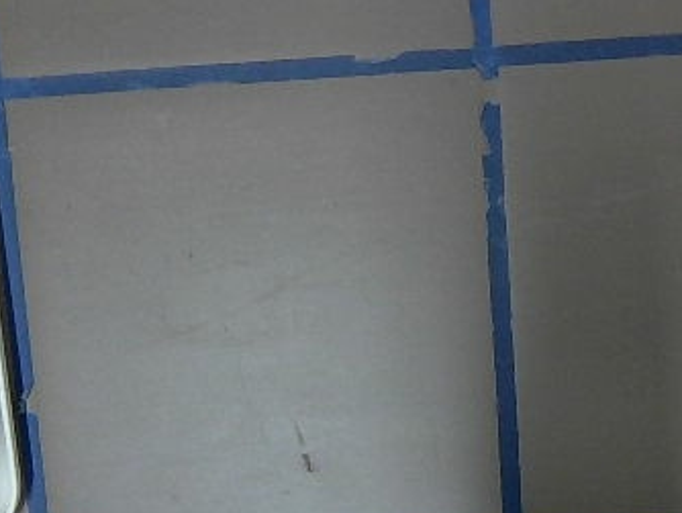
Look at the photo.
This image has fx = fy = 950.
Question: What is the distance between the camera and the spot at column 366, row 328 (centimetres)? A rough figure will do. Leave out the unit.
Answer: 48

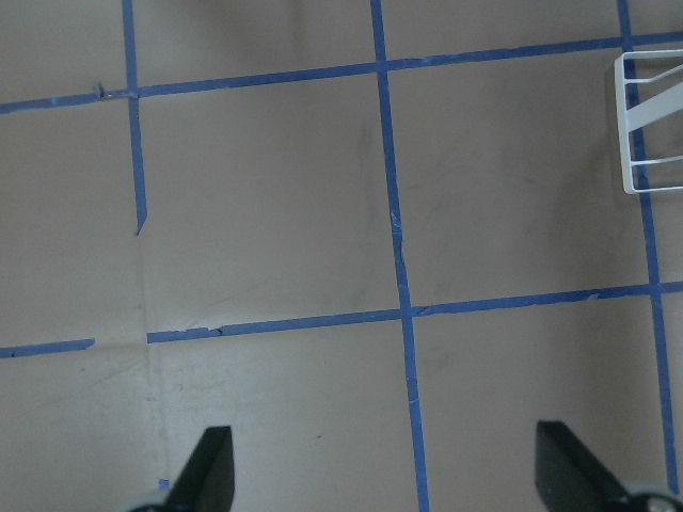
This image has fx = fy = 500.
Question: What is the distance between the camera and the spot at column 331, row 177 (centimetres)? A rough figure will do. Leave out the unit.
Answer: 48

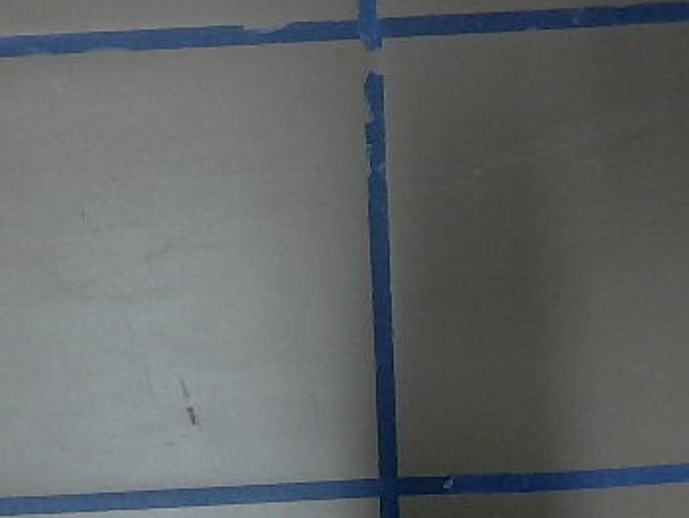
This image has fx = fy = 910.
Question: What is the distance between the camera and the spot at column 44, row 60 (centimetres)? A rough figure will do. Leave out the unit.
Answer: 46

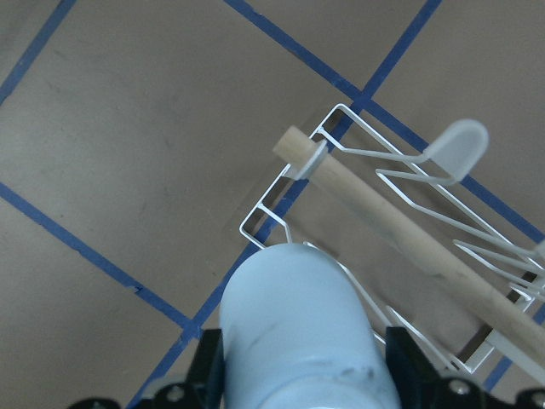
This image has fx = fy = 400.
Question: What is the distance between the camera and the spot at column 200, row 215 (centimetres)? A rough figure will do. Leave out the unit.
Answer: 33

